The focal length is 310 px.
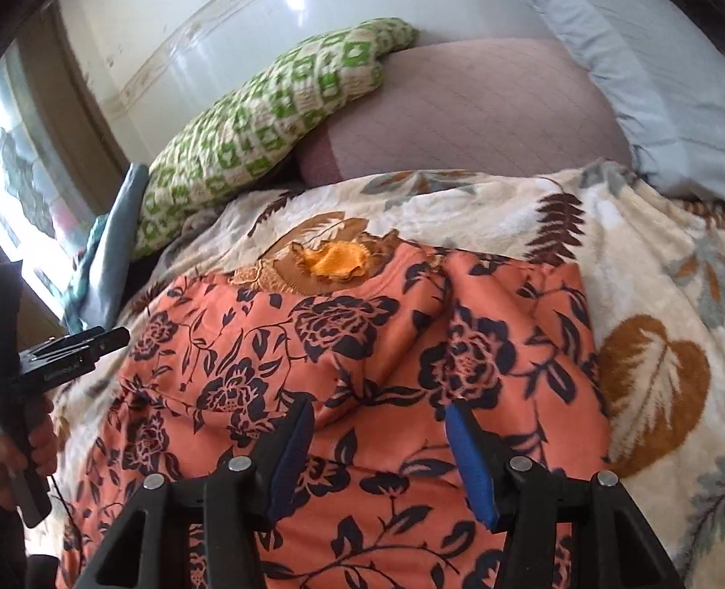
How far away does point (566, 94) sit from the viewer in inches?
11.24

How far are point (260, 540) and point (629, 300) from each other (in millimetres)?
329

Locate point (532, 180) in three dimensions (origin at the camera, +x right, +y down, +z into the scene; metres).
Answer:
(0.191, -0.135, 0.298)

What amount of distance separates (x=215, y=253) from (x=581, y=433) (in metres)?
0.501

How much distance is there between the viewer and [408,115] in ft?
1.276

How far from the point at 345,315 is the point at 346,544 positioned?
15.3 centimetres

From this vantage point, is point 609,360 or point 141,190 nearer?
point 609,360

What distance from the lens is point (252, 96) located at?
1.236 feet

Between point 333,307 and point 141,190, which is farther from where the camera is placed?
point 141,190

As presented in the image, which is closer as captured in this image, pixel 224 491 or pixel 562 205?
pixel 224 491

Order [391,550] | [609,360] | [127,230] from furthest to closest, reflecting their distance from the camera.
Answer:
[127,230], [609,360], [391,550]

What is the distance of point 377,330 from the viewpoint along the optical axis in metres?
0.208

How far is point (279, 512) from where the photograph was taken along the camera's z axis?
0.064 metres

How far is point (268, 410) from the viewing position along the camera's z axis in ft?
0.653

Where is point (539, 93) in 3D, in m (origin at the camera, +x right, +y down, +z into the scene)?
(0.235, -0.284, 0.305)

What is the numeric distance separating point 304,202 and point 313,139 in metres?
0.112

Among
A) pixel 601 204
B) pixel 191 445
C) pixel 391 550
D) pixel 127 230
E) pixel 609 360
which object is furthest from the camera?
pixel 127 230

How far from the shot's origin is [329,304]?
0.243 meters

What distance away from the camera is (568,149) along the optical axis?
1.068ft

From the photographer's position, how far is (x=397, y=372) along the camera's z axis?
200 mm

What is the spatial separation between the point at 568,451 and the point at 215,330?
30.8cm

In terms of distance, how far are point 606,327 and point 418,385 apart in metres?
0.154

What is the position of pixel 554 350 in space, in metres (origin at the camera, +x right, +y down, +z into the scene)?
(0.104, 0.028, 0.142)
